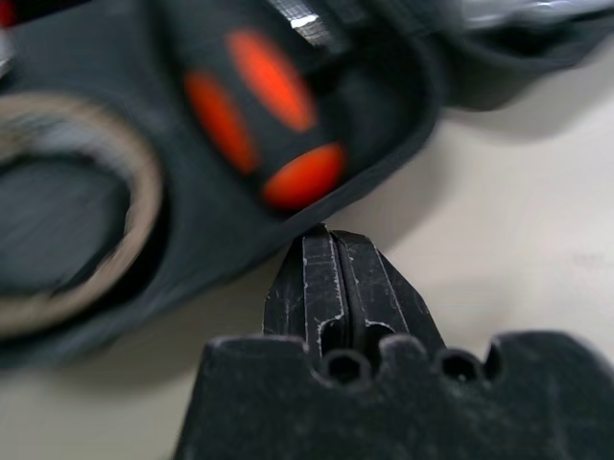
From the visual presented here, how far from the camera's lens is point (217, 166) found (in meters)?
0.099

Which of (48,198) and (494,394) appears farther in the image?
(48,198)

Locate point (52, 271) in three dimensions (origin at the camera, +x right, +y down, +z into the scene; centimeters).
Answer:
(-6.0, 1.1, 8.9)

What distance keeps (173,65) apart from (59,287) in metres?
0.064

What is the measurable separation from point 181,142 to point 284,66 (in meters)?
0.035

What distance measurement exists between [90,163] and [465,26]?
0.363ft

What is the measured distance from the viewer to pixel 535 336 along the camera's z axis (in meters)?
0.061

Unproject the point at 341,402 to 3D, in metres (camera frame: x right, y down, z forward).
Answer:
(0.005, 0.023, 0.051)

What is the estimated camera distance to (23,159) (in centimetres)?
9.4

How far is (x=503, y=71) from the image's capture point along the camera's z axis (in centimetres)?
11.0

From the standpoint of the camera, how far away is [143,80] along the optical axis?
10.1cm

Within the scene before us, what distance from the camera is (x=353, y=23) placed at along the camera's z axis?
11.5 cm

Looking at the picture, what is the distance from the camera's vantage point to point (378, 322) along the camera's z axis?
0.209ft

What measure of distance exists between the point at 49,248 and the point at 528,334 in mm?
102

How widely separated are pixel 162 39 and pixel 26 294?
7.3 cm

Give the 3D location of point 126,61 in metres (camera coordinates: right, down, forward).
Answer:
(-0.048, -0.044, 0.101)

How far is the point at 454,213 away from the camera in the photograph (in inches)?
4.60

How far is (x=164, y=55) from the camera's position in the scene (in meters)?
0.103

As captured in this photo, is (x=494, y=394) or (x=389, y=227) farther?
(x=389, y=227)

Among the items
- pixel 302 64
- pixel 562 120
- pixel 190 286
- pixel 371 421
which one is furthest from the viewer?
pixel 562 120

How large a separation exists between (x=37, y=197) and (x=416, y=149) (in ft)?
0.315

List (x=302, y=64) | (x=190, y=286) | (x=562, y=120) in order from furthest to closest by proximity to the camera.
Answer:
(x=562, y=120) > (x=302, y=64) > (x=190, y=286)
